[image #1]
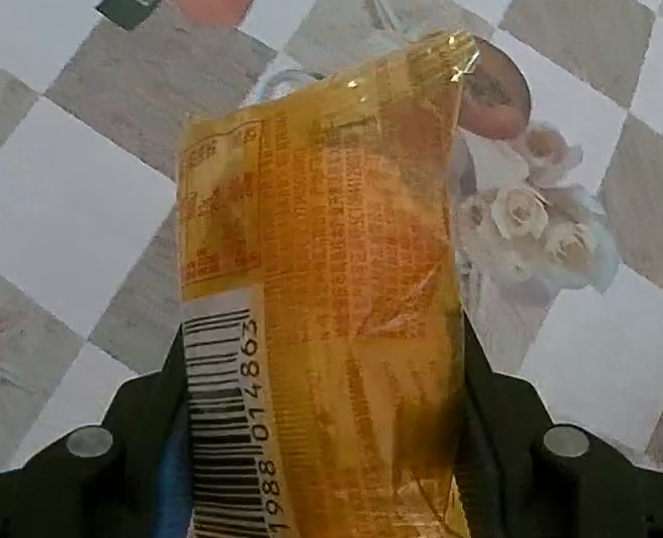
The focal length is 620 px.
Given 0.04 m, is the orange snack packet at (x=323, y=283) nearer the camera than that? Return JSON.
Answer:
{"result": false}
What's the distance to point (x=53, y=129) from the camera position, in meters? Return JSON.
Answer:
{"result_m": 0.204}
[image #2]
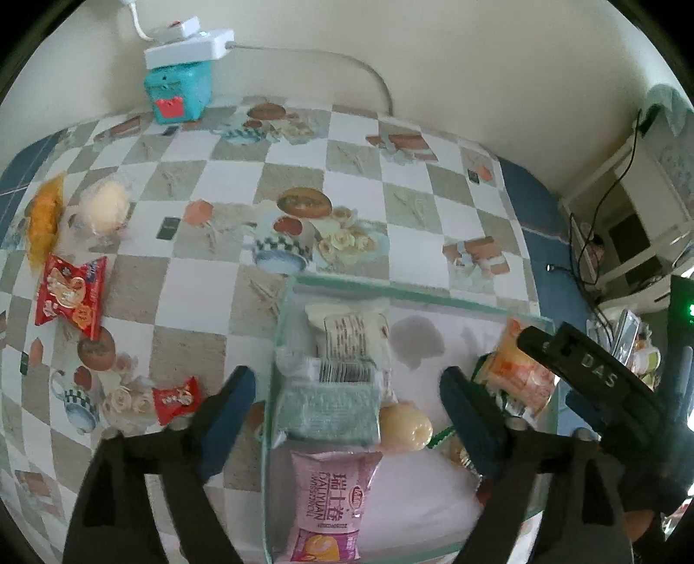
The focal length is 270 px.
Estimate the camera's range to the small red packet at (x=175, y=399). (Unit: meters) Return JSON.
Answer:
{"result_m": 0.154}
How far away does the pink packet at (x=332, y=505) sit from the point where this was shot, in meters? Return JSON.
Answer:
{"result_m": 0.133}
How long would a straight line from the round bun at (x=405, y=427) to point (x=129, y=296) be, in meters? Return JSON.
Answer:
{"result_m": 0.248}
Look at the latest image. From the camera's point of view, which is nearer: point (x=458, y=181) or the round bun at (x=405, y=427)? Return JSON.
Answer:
{"result": "round bun at (x=405, y=427)"}
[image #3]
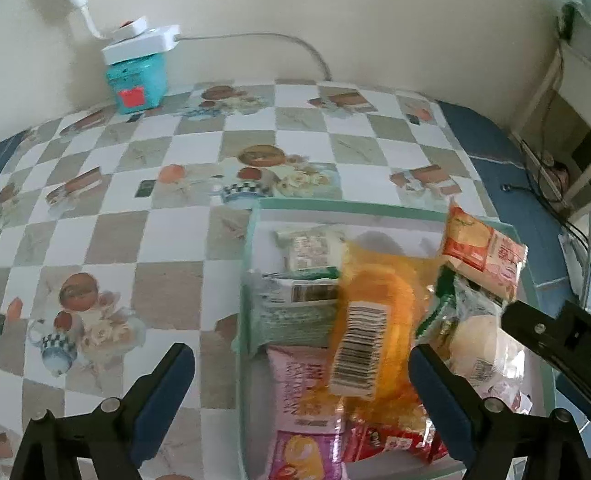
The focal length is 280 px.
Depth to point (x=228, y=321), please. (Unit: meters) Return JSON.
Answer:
{"result_m": 0.213}
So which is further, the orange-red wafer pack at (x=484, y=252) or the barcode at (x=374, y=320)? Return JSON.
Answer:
{"result": "orange-red wafer pack"}
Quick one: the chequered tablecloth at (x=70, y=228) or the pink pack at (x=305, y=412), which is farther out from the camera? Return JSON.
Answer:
{"result": "chequered tablecloth"}
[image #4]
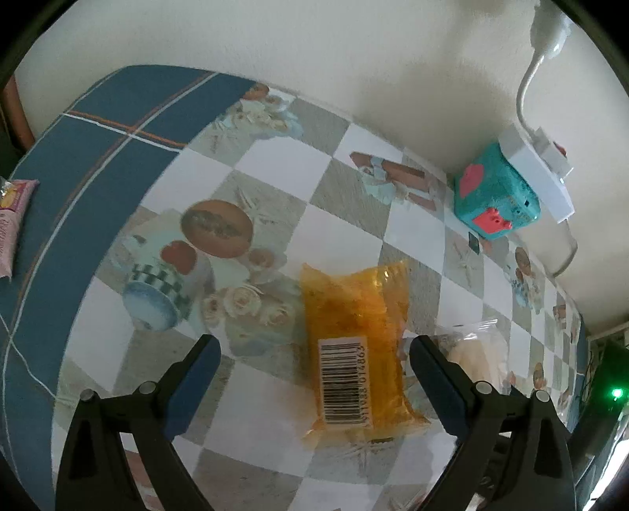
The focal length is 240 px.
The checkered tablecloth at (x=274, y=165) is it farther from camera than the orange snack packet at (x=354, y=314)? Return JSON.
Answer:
{"result": true}
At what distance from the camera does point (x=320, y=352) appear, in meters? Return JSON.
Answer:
{"result_m": 0.116}
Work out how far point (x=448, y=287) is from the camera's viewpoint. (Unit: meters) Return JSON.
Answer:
{"result_m": 0.198}
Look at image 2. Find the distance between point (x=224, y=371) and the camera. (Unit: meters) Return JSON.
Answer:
{"result_m": 0.183}
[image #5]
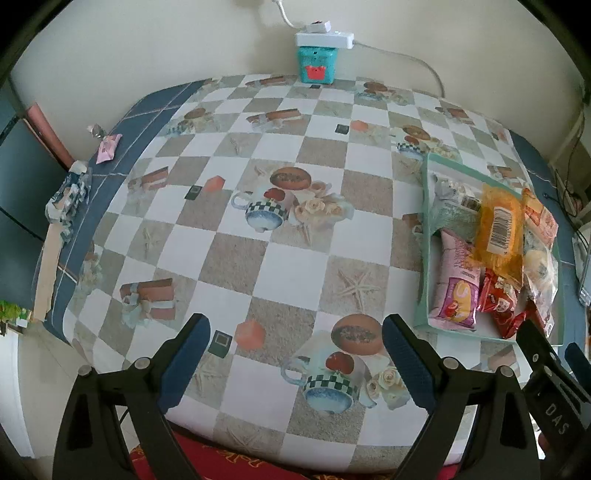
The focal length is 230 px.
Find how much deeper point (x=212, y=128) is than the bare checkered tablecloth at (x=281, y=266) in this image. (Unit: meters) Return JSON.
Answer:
{"result_m": 0.112}
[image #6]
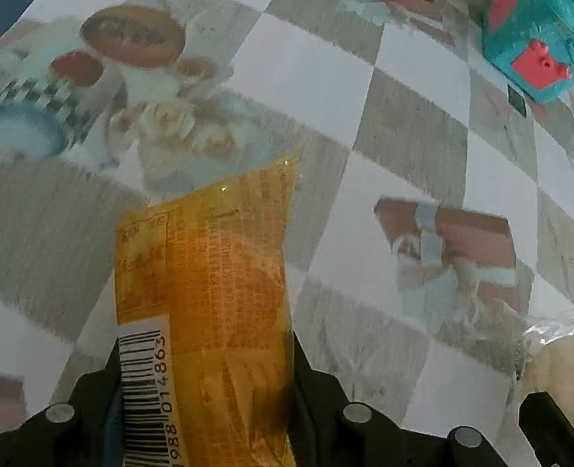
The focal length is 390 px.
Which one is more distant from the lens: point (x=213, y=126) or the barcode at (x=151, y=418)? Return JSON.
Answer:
{"result": "point (x=213, y=126)"}
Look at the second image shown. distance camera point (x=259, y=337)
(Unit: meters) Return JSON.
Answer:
{"result_m": 0.198}
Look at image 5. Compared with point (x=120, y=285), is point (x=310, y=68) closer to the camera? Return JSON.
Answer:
{"result": false}
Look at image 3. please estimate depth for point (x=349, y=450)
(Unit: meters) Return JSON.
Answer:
{"result_m": 0.141}
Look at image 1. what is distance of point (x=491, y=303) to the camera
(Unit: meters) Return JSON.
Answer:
{"result_m": 0.217}
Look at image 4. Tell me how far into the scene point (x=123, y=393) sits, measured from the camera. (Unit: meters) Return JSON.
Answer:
{"result_m": 0.101}
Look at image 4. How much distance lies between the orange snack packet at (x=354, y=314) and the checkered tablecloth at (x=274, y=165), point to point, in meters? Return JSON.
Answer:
{"result_m": 0.139}
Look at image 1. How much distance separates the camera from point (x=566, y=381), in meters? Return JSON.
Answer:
{"result_m": 0.216}
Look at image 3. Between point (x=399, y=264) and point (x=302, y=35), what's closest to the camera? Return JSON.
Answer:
{"result": "point (x=399, y=264)"}
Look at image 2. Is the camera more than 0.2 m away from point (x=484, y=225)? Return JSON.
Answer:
{"result": true}
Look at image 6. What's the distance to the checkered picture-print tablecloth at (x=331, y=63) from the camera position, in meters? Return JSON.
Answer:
{"result_m": 0.188}
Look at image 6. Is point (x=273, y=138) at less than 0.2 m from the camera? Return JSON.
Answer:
{"result": true}
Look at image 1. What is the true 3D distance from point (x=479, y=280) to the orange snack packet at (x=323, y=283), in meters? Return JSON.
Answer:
{"result_m": 0.138}
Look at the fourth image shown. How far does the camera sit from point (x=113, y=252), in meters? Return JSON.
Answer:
{"result_m": 0.126}
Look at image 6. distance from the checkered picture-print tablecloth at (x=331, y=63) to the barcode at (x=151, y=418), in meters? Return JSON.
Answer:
{"result_m": 0.180}
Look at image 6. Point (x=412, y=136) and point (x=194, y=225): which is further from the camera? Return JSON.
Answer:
{"result": "point (x=412, y=136)"}
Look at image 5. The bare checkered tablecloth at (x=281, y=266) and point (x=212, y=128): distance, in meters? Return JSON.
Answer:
{"result_m": 0.298}
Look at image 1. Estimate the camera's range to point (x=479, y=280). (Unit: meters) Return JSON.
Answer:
{"result_m": 0.217}
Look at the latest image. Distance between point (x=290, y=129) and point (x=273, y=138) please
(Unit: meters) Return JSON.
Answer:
{"result_m": 0.010}
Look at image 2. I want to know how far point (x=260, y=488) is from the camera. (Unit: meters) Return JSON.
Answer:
{"result_m": 0.157}
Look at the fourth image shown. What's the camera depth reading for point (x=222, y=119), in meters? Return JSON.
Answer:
{"result_m": 0.187}
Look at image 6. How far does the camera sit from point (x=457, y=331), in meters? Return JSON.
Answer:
{"result_m": 0.168}
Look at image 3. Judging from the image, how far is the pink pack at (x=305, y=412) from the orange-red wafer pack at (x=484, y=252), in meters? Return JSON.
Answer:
{"result_m": 0.190}
